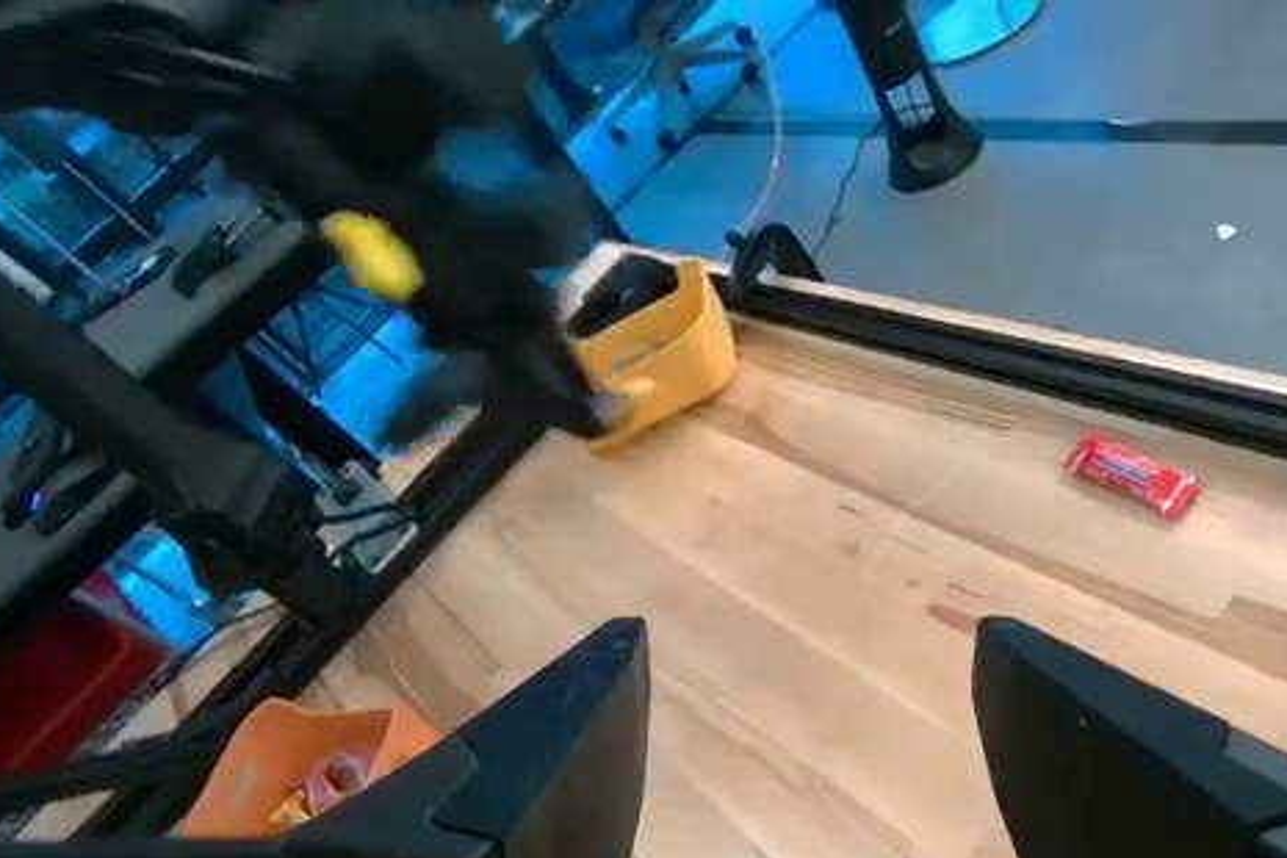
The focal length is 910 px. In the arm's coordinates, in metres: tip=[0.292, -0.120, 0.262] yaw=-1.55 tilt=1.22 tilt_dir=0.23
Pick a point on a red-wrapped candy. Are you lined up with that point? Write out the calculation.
Red-wrapped candy: at (1105, 460)
Where the gripper would land if it went straight down: below the picture
Offset right in the picture ≈ 0.043 m
Offset up in the picture ≈ 0.262 m
Picture right, in the arm's axes = (cos(yaw), sin(yaw)) = (cos(-1.55), sin(-1.55)) = (0.021, -1.000)
Picture up, in the arm's axes = (-sin(yaw), cos(yaw)) = (1.000, 0.021)
Move = offset right · picture right + offset up · picture up = 0.043 · (0.021, -1.000) + 0.262 · (1.000, 0.021) = (0.263, -0.037) m
New position = tip + move = (0.292, -0.120) + (0.263, -0.037) = (0.555, -0.157) m
Length of the move = √(0.263² + (-0.037)²) = 0.266 m
Lined up (within 0.02 m)? 0.266 ≥ 0.02, so no
